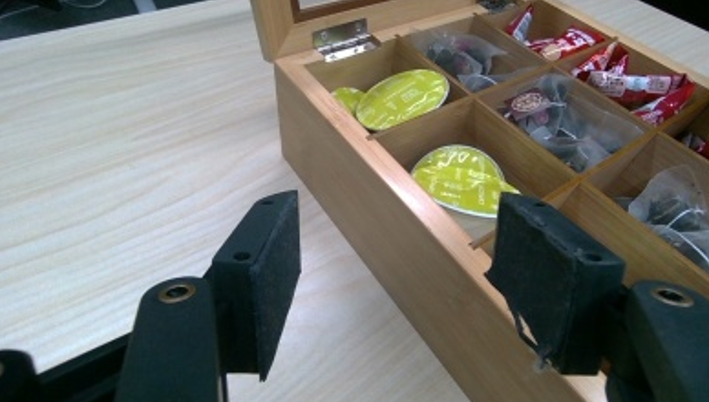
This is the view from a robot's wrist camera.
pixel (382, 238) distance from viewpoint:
19.5 centimeters
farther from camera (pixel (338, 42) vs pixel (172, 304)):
pixel (338, 42)
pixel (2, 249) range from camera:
22.2 centimeters
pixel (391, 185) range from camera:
16.8 centimeters
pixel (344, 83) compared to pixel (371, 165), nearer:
pixel (371, 165)
